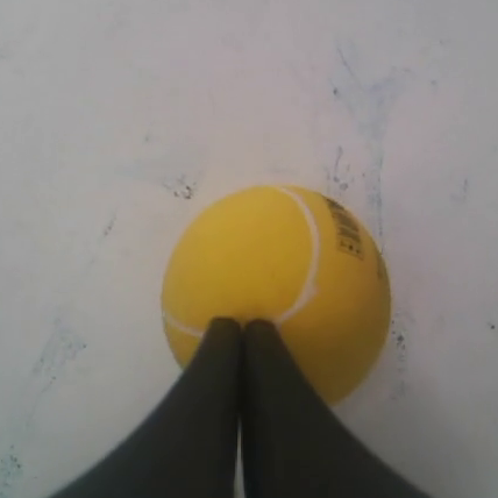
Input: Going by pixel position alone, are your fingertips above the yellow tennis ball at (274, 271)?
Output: no
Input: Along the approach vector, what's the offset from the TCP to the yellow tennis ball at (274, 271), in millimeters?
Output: 22
